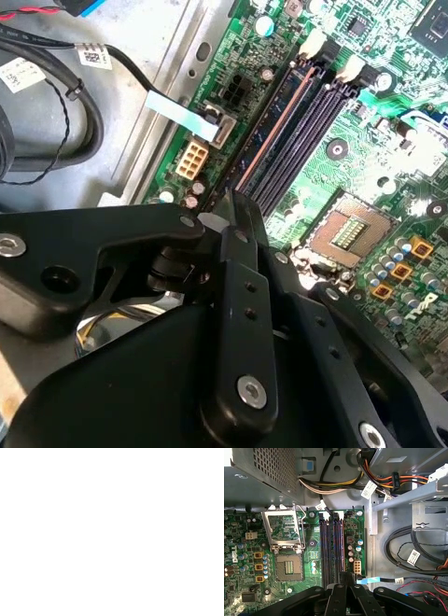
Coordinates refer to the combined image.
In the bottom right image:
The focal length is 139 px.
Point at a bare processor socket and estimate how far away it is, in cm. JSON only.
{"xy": [288, 566], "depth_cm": 21.5}
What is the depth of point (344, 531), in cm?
21.2
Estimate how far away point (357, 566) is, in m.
0.205
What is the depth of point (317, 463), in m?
0.214
